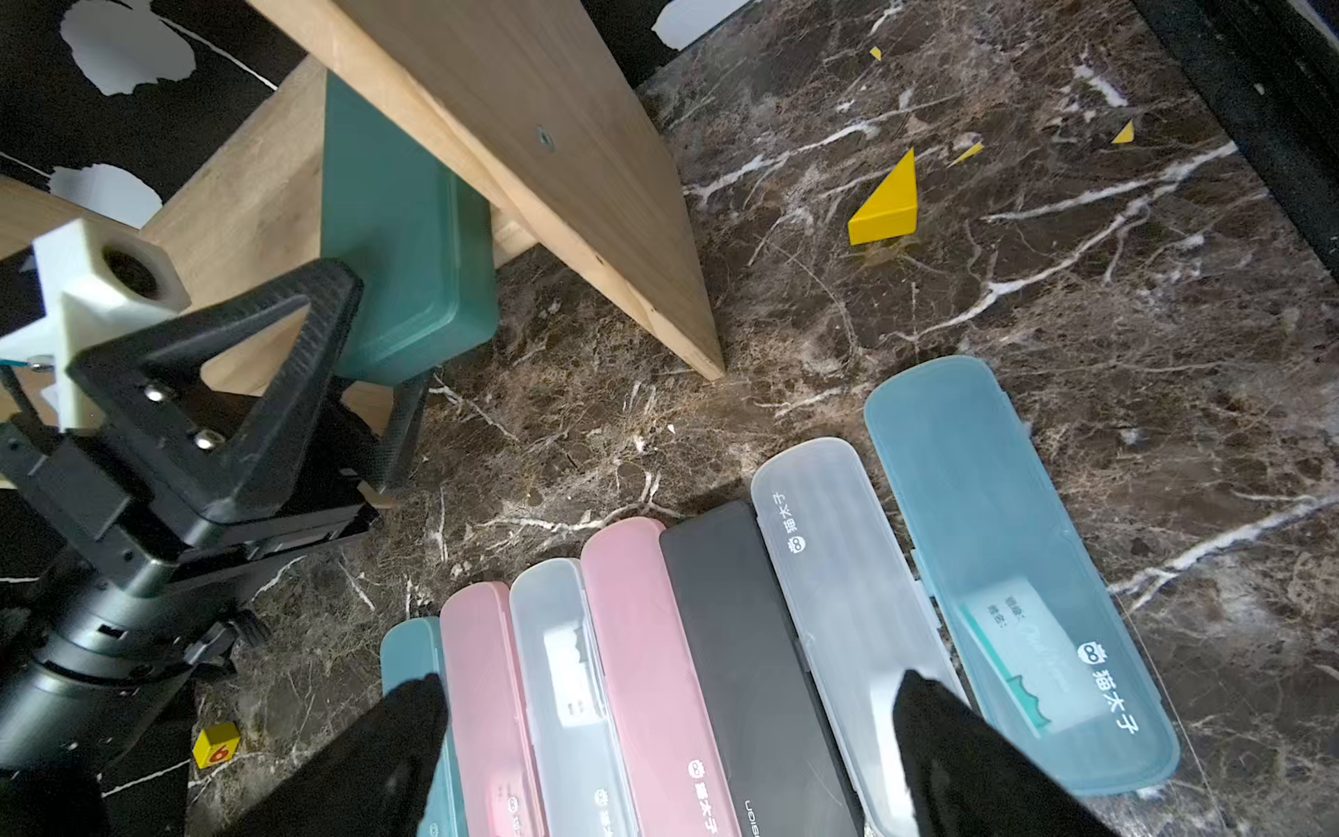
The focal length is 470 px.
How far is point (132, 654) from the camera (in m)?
0.143
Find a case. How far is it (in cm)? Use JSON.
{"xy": [405, 254], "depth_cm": 16.7}
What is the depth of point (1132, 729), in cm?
22.0
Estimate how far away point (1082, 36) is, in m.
0.299
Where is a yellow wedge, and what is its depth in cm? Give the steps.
Location: (887, 208)
Endpoints: (874, 190), (916, 225)
Size in the image = sqrt((916 - 874)^2 + (225 - 190)^2) = 55 px
True size ≈ 3.6 cm
Depth = focal length * true size / size in the image = 470 * 3.6 / 55 = 30.8 cm
